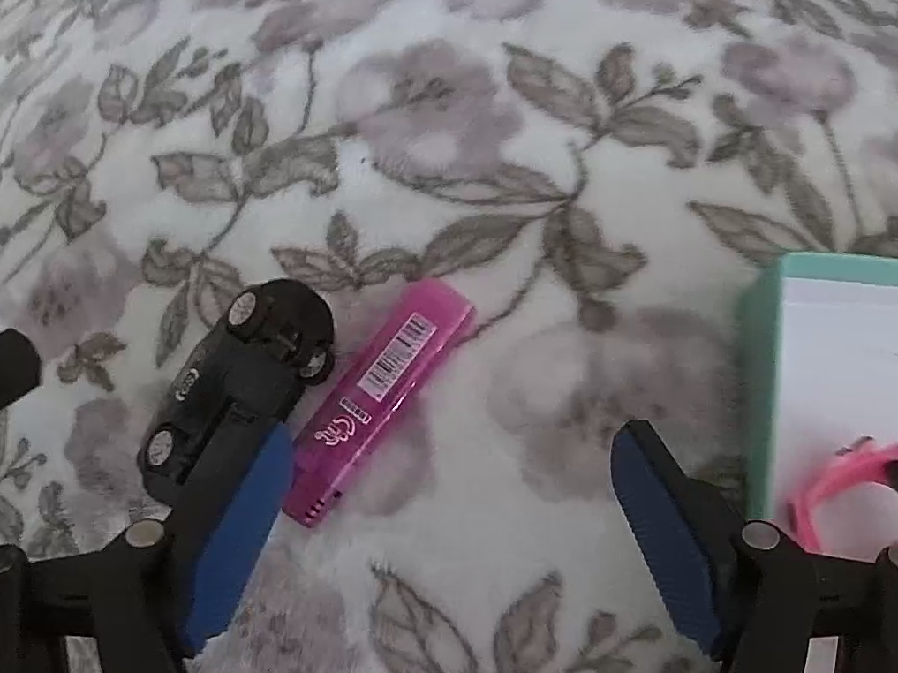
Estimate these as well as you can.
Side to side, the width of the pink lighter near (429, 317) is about 1.9 cm.
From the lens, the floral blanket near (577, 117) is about 18.6 cm away.
